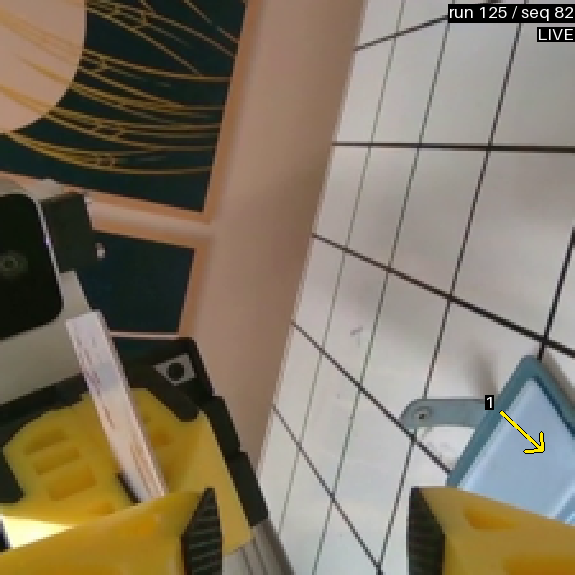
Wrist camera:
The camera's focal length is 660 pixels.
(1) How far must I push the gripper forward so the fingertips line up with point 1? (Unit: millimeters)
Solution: 183 millimetres
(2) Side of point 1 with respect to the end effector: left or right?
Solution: right
